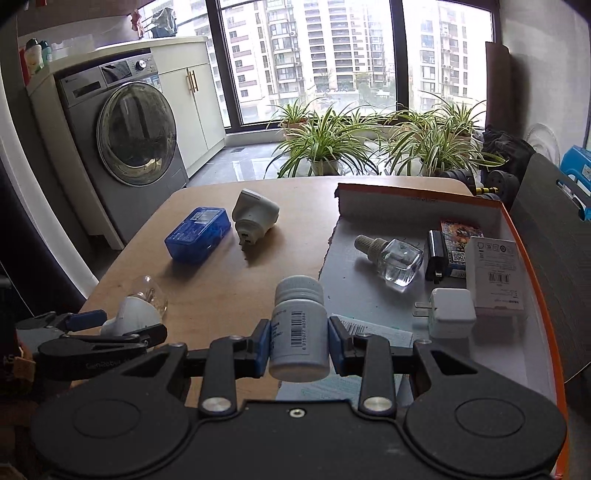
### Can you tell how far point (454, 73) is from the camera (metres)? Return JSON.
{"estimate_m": 1.29}

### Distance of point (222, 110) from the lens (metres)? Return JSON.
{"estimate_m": 1.81}

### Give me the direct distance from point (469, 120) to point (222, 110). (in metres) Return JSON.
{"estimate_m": 1.70}

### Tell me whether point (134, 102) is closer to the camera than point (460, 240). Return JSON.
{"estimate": false}

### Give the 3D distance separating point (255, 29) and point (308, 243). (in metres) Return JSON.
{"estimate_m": 1.87}

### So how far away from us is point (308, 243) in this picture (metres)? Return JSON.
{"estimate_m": 0.35}

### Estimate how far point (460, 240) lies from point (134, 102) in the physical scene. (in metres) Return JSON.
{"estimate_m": 1.29}

